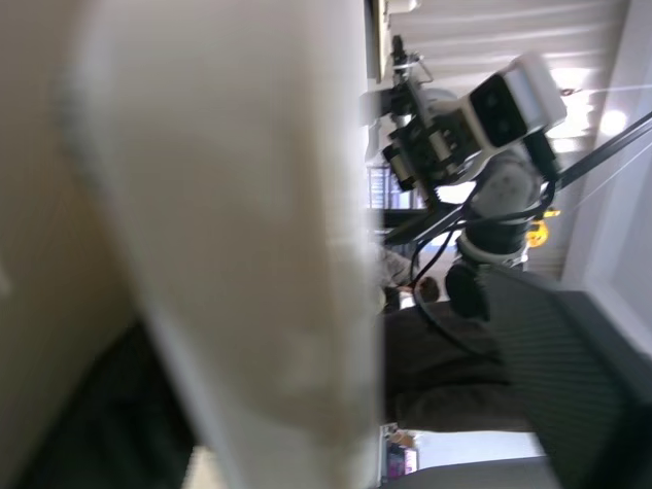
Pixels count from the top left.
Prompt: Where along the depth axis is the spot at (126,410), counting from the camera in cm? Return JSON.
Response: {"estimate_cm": 6.8}

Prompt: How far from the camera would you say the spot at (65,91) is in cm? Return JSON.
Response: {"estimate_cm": 6.3}

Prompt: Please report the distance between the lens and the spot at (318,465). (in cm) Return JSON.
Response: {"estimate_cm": 7.8}

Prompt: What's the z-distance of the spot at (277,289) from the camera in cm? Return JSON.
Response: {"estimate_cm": 6.8}

